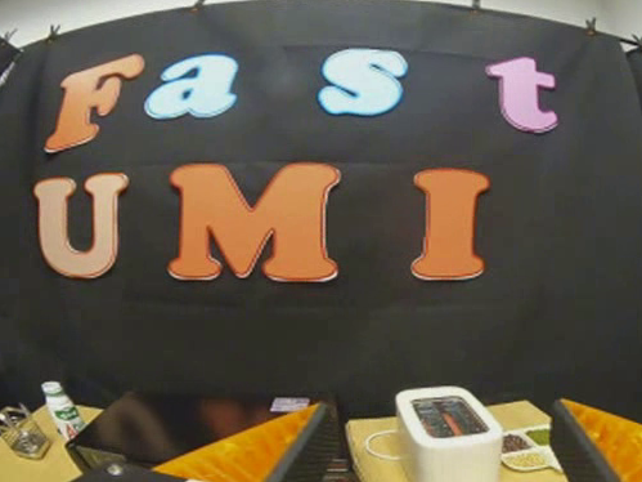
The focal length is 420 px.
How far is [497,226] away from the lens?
84.7cm

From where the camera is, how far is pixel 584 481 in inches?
3.23

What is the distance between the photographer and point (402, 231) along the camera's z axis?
859mm

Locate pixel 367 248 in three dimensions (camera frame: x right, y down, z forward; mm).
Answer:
(96, 17, 862)

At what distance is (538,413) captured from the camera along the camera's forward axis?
0.76 m

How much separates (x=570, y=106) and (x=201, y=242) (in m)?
0.97

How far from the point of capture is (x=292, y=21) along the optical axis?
0.91 metres

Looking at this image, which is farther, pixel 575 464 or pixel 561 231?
pixel 561 231

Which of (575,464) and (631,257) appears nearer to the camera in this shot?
(575,464)

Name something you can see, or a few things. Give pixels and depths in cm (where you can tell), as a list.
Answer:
- black toaster oven [174, 424]: 52.6 cm
- white boxy appliance [448, 441]: 47.4 cm
- white cable [377, 443]
- clear glass holder [18, 432]

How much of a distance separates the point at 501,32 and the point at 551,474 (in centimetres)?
117.0

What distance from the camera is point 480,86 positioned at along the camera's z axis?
2.871 ft

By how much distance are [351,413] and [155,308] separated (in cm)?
51.5

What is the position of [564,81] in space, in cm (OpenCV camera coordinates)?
(60.5, -50.1, 87.9)

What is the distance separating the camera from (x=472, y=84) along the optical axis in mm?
876

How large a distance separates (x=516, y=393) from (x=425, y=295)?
1.163 feet

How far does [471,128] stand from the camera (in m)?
0.87
